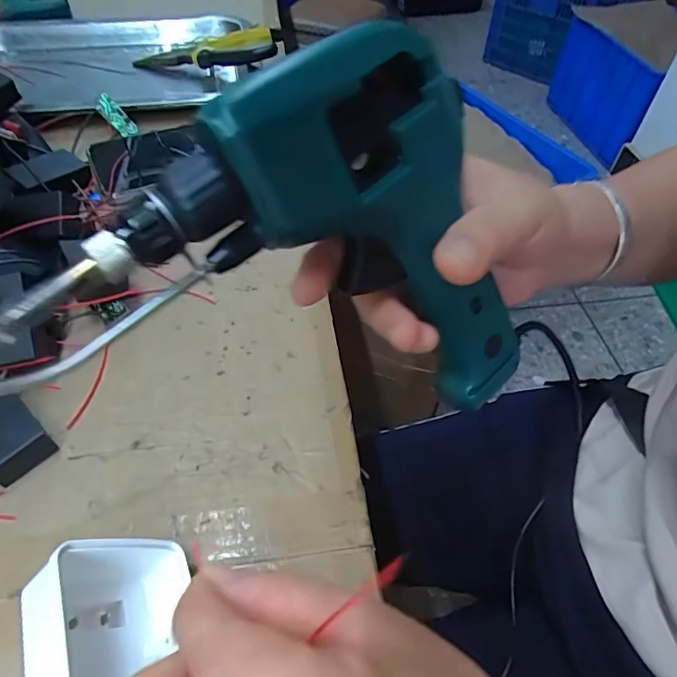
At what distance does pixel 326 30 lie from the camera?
1.46 meters

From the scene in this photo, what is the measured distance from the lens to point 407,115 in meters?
0.17

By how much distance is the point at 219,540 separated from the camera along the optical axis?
0.22 metres

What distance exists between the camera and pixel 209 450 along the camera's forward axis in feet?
0.83

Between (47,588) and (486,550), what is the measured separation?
36.8 cm

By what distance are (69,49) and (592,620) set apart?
2.432ft

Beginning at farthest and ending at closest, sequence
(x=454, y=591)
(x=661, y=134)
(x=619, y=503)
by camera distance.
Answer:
(x=661, y=134), (x=454, y=591), (x=619, y=503)

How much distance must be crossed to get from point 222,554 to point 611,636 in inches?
10.64

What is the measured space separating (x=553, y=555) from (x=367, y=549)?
0.22m

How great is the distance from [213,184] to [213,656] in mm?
124

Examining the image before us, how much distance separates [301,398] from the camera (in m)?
0.27

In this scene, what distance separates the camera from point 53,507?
0.766 ft

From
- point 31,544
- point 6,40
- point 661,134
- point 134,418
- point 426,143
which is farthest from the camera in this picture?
point 661,134

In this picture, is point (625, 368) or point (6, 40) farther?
point (6, 40)

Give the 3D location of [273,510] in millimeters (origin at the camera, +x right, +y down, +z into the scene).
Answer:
(-31, 81, 233)

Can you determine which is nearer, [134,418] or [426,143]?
[426,143]

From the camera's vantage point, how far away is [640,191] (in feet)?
0.97

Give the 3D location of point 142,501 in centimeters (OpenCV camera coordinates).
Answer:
(-9.2, 7.7, 23.4)

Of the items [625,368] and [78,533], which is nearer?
[78,533]

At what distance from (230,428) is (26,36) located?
22.26 inches

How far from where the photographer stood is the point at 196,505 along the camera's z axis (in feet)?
0.77

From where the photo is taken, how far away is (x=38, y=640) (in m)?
0.16

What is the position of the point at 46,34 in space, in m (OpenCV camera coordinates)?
(-0.331, -0.344, 0.562)
